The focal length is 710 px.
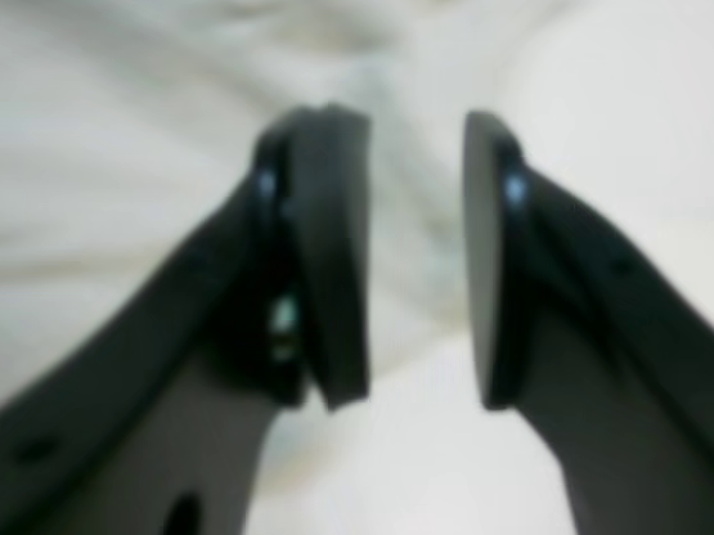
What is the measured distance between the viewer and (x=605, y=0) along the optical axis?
0.299 meters

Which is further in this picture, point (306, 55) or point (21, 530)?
point (306, 55)

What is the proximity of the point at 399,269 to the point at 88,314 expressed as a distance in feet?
0.368

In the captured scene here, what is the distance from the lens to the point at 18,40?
232 mm

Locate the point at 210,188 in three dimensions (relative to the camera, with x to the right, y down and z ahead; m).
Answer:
(-0.051, -0.029, 0.254)

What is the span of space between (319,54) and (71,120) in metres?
0.089

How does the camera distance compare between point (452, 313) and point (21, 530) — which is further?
point (452, 313)

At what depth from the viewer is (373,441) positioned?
0.281m

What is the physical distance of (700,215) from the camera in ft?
1.058

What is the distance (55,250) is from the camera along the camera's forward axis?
241 mm

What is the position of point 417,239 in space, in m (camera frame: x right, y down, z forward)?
(0.025, -0.011, 0.280)

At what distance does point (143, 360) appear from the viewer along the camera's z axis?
7.2 cm

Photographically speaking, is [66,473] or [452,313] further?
[452,313]

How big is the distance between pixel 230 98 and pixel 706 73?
225 mm

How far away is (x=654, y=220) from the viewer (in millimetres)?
314

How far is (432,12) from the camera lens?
27.4 cm

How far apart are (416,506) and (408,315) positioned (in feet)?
0.250

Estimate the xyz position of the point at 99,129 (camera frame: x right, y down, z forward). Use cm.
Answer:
(-8.6, -4.7, 24.2)

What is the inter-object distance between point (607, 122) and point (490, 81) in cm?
6.1

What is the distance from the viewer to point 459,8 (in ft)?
0.912
